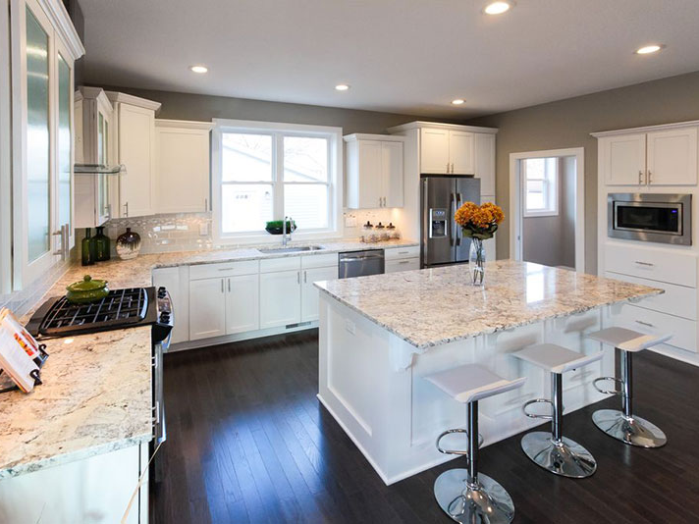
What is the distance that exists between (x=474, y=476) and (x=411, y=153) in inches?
161

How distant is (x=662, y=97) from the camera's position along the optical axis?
3974 mm

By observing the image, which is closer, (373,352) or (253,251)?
(373,352)

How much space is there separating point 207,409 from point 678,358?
4.07 metres

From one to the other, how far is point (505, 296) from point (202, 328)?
2924 mm

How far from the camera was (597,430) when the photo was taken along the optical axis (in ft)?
9.02

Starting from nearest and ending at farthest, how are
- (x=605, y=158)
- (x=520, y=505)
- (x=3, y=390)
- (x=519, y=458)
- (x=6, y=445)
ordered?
(x=6, y=445) < (x=3, y=390) < (x=520, y=505) < (x=519, y=458) < (x=605, y=158)

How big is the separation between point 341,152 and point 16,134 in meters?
4.50

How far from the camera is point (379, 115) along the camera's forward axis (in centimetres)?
562

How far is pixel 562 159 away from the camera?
7.27 meters

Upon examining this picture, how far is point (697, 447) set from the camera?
253 cm

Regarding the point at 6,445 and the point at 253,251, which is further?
the point at 253,251

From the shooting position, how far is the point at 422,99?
15.9 ft

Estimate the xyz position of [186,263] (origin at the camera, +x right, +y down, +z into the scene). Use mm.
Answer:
(-1533, 14, 4099)

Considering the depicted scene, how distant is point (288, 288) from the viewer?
4624 mm

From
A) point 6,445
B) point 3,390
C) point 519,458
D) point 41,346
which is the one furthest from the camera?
point 519,458

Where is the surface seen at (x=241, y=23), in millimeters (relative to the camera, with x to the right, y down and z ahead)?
(-676, -1490, 2718)

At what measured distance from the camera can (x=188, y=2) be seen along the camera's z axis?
7.97 ft

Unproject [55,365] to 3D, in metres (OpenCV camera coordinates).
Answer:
(-1.04, 0.37, 1.55)

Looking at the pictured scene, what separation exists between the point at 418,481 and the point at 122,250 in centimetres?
333

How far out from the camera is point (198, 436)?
2746 millimetres

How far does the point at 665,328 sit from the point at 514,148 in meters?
2.69

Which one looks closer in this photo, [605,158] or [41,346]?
[41,346]
